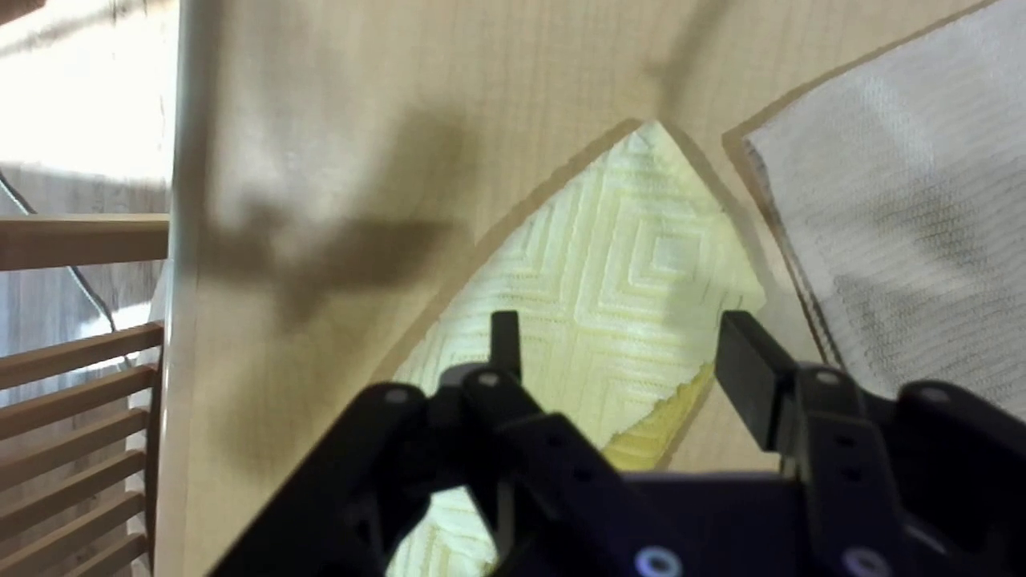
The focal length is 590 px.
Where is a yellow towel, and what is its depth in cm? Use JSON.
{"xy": [621, 269], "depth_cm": 27.5}
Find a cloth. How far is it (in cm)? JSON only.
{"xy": [888, 157], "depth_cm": 29.0}
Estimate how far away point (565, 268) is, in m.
0.28
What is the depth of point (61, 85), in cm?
112.5
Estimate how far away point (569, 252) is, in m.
0.28
